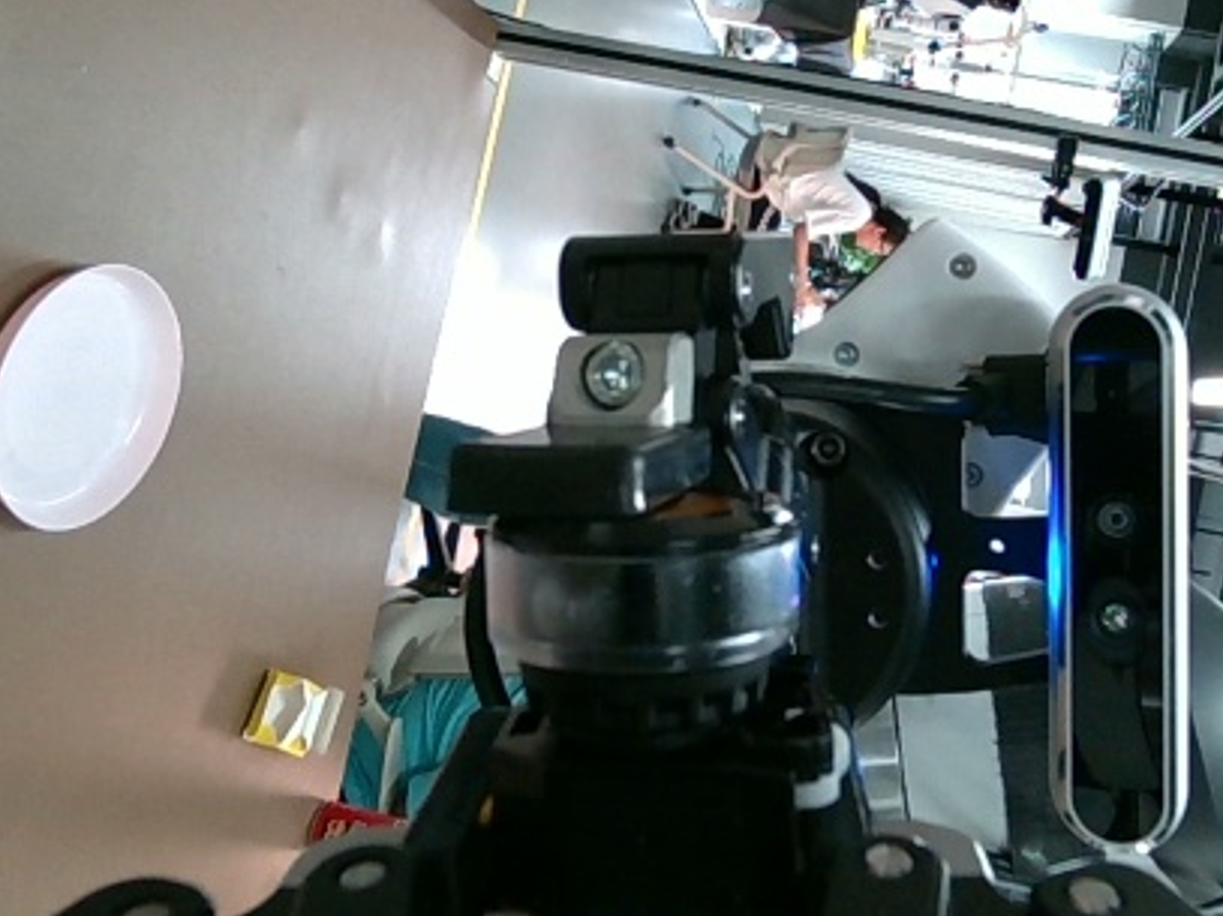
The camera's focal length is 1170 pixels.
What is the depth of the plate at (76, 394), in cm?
80.7
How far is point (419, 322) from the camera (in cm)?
141.9
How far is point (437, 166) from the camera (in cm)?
138.9
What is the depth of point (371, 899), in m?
0.111
